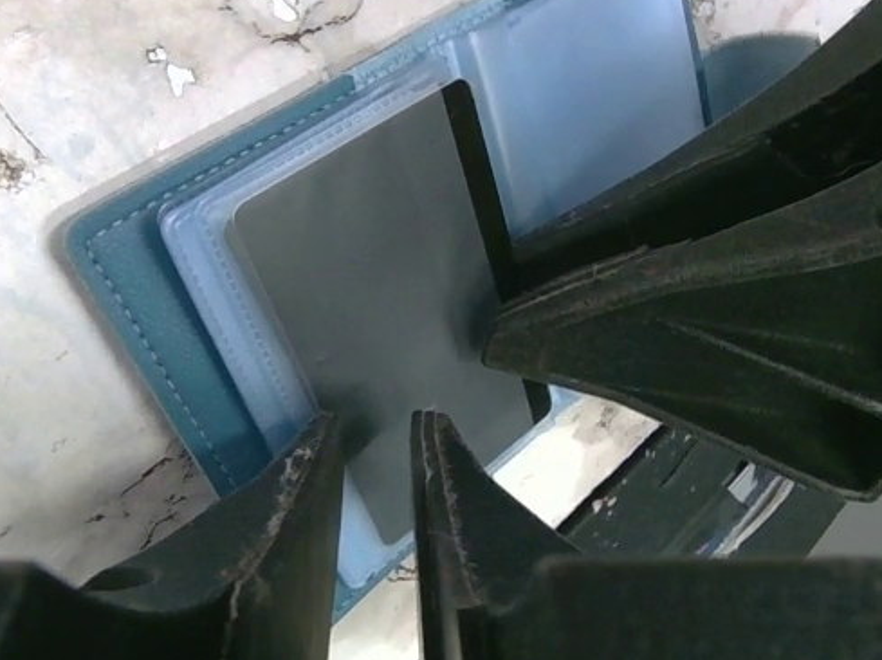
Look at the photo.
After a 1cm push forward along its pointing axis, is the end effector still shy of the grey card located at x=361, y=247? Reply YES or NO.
YES
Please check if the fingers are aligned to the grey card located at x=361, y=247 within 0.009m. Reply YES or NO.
NO
